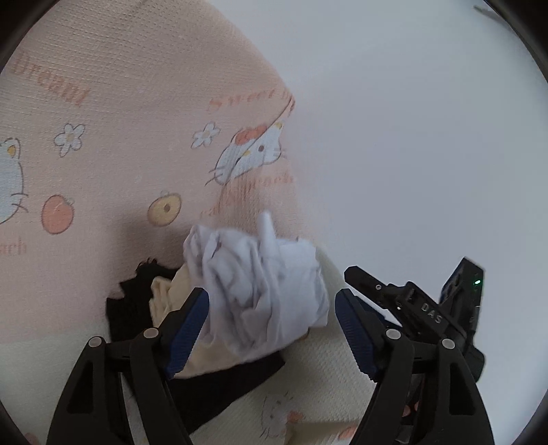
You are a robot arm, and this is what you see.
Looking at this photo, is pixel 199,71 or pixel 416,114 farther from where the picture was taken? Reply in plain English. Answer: Pixel 416,114 is further.
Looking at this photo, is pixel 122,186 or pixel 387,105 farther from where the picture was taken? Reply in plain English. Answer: Pixel 387,105 is further.
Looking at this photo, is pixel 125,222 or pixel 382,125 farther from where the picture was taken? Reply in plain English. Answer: Pixel 382,125 is further.
